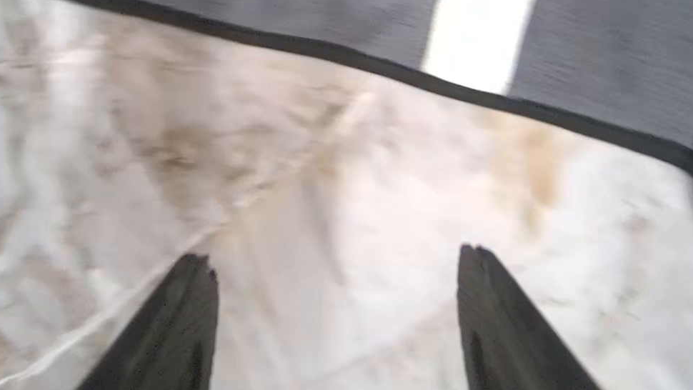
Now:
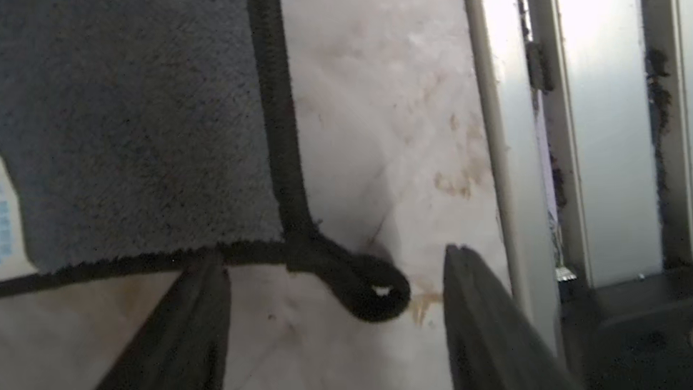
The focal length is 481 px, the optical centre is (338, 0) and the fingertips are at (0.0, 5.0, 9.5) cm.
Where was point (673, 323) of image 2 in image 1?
out of view
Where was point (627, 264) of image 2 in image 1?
out of view
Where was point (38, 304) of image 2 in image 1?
[465, 114]
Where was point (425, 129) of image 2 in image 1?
out of view
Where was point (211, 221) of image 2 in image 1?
[649, 114]
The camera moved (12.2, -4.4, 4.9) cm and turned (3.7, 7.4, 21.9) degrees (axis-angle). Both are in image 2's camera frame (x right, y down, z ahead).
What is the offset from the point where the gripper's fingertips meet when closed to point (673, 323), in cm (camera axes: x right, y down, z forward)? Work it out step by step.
Match in image 1: out of view, so can't triangulate
Depth by eye ~ 12.4 cm
Right of the camera ~ 8.7 cm
Down from the camera ~ 7.8 cm
Offset = (right, down, depth) - fingertips = (8.7, 7.8, 12.4) - (0.0, 5.0, 9.5) = (8.7, 2.8, 2.9) cm
Is that point where the fingertips would close? no
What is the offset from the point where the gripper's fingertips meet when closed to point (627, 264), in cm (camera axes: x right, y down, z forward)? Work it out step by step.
Match in image 1: out of view, so can't triangulate
Depth by eye ~ 13.3 cm
Right of the camera ~ 8.0 cm
Down from the camera ~ 6.8 cm
Offset = (right, down, depth) - fingertips = (8.0, 6.8, 13.3) - (0.0, 5.0, 9.5) = (8.0, 1.8, 3.8) cm
Is that point where the fingertips would close? no
